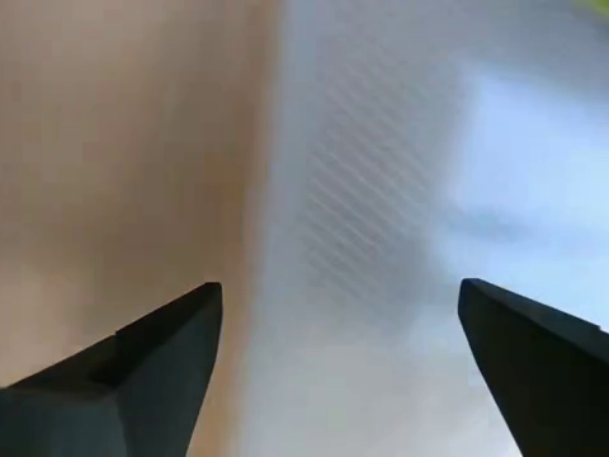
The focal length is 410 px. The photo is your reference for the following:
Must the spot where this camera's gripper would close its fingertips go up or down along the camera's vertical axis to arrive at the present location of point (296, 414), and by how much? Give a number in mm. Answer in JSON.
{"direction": "down", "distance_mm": 50}

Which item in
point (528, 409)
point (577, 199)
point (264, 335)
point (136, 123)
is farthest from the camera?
point (577, 199)

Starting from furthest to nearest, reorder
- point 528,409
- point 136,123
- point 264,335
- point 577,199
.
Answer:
point 577,199
point 264,335
point 136,123
point 528,409

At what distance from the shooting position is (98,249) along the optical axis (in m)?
0.11

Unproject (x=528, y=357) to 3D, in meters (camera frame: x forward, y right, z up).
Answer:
(0.078, 0.043, -0.025)

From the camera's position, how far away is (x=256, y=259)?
13.1 centimetres

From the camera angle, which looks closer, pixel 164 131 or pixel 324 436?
pixel 164 131

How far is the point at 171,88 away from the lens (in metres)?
0.11

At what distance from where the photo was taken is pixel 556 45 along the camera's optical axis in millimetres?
156

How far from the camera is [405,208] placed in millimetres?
148

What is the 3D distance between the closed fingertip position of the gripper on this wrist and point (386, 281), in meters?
0.05

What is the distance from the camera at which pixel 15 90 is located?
9.9 centimetres

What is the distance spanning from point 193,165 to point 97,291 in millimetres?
45

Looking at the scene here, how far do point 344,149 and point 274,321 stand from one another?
62 mm

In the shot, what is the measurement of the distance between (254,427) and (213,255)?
0.07 metres

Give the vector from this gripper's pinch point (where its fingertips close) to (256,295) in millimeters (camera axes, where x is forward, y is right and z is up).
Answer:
(25, -27, -3)

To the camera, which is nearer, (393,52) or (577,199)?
(393,52)

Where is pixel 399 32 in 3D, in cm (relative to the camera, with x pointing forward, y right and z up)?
(13.1, 3.0, 6.3)

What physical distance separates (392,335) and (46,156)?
0.13 m

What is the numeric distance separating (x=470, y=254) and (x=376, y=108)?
7.3 cm

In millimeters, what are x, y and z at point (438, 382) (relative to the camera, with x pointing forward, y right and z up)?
(175, 58, -66)

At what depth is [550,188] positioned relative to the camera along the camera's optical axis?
0.566ft

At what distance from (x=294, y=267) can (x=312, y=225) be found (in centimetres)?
1.5

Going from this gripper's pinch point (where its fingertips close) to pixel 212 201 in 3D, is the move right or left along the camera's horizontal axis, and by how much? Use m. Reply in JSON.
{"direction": "left", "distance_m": 0.039}

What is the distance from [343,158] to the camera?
0.440 ft

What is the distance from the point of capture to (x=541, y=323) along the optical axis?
7.6cm
